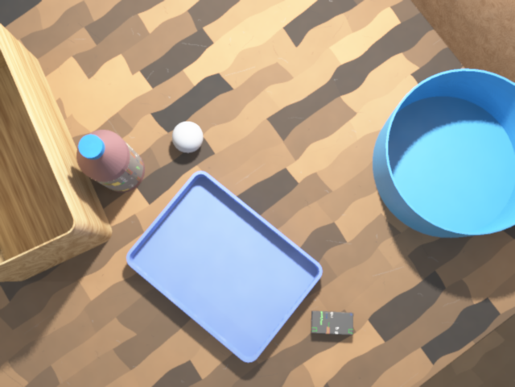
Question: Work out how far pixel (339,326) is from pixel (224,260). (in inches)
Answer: 7.7 inches.

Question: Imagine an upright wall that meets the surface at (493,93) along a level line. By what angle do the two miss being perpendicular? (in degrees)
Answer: 89°.

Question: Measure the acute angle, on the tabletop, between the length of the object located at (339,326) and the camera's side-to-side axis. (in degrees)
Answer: 3°.

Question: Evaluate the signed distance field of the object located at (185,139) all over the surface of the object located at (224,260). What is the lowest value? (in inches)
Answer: 1.3 inches.

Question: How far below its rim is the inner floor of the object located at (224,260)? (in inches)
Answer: 1.0 inches.

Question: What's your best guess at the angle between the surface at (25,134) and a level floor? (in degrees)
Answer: 0°.

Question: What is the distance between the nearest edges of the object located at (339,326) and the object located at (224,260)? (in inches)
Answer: 0.9 inches.

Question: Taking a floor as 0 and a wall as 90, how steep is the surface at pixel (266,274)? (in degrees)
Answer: 0°.

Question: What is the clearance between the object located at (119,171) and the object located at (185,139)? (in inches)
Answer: 2.2 inches.

